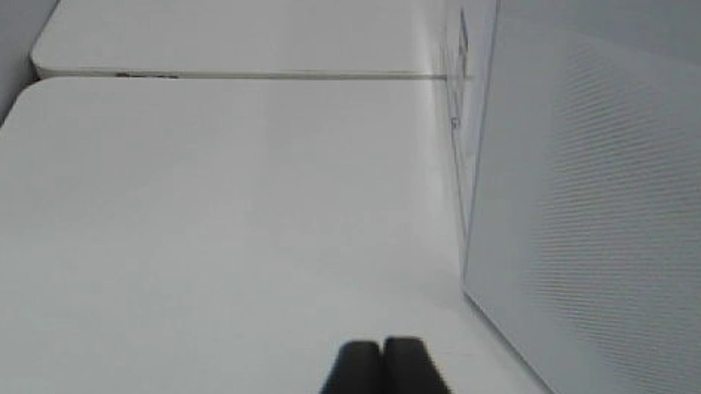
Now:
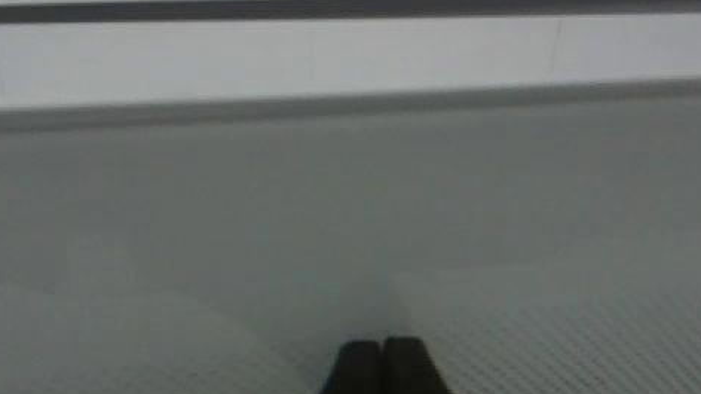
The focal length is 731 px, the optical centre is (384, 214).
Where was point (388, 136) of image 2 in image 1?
out of view
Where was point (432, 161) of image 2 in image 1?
out of view
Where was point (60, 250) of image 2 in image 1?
out of view
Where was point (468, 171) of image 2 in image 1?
out of view
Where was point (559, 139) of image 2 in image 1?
out of view
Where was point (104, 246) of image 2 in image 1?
out of view
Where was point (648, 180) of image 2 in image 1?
out of view
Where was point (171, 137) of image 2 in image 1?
out of view
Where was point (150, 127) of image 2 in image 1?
out of view
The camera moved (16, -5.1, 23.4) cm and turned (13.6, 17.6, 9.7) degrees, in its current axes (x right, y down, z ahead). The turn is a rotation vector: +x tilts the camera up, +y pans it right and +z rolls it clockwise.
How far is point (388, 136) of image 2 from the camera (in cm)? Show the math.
Same point in image 1: out of view, so can't triangulate
Estimated depth ≈ 10.5 cm
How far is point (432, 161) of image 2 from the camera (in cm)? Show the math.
Same point in image 1: out of view, so can't triangulate
Estimated depth ≈ 10.9 cm
